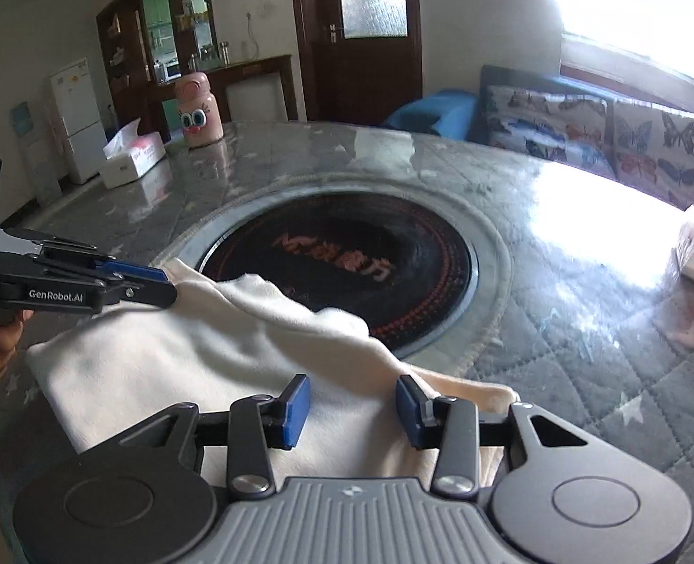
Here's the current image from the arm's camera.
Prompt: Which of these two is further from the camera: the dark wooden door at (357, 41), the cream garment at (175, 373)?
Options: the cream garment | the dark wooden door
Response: the dark wooden door

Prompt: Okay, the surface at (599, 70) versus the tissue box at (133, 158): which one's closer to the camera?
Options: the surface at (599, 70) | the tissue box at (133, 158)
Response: the tissue box at (133, 158)

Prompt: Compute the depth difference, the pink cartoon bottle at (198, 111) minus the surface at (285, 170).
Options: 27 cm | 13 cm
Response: 13 cm

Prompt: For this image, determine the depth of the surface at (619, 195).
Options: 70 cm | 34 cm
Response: 34 cm

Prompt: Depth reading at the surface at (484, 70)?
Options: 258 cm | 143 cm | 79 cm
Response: 143 cm

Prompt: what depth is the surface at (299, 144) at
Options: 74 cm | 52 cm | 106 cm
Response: 52 cm

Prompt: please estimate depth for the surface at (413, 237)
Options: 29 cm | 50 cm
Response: 29 cm

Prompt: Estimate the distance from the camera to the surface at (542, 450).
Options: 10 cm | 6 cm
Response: 6 cm

